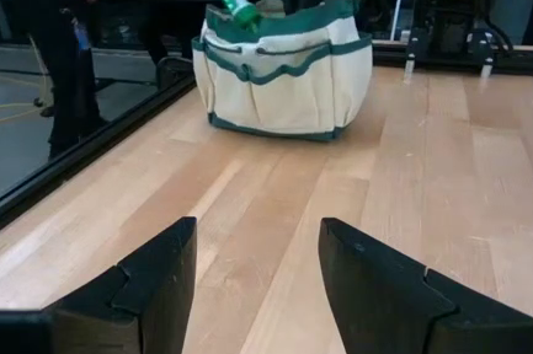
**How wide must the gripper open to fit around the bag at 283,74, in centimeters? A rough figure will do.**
12 centimeters

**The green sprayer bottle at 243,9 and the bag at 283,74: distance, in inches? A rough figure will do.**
3 inches

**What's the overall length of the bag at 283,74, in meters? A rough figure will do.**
0.19 meters

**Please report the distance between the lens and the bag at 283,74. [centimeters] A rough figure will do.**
38 centimeters

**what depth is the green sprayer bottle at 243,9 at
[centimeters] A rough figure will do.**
39 centimeters

